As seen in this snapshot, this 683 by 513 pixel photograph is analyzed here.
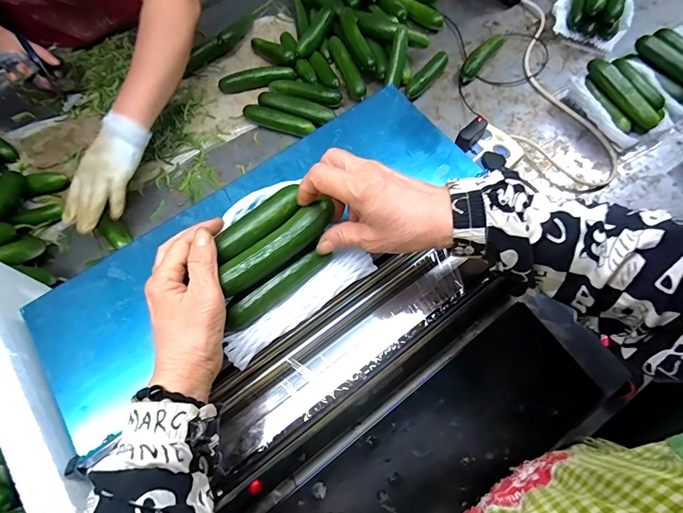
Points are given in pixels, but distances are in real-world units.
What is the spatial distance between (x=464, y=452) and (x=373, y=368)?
0.130 metres

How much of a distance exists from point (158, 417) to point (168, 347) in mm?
47

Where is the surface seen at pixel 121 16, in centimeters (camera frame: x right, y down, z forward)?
(-43.1, -47.2, 71.6)

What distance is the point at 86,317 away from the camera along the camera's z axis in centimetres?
36.7

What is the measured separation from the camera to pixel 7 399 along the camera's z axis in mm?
318

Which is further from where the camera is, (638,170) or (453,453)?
(638,170)

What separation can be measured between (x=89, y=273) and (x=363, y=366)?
0.991 feet

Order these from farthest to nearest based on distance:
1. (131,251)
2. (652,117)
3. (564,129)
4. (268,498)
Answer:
(564,129)
(652,117)
(131,251)
(268,498)

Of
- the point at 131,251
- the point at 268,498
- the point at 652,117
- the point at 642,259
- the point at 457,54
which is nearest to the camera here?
the point at 642,259

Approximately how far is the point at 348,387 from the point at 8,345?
0.325 metres

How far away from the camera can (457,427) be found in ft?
1.203

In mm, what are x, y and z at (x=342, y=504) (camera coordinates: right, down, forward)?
(1, 235, 345)

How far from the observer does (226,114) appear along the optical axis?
0.684 metres

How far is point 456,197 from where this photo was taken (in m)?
0.277

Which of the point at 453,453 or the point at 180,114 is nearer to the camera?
the point at 453,453

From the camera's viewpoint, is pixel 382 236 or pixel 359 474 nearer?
pixel 382 236

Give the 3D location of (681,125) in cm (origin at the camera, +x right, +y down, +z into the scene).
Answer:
(59.9, -23.0, 64.2)

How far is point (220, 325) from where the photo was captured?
0.943ft

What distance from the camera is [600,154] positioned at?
631 mm

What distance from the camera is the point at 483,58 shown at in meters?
0.683

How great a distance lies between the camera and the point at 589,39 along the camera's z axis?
2.353 ft

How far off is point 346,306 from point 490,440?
0.646ft

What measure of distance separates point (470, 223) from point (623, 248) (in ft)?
0.333
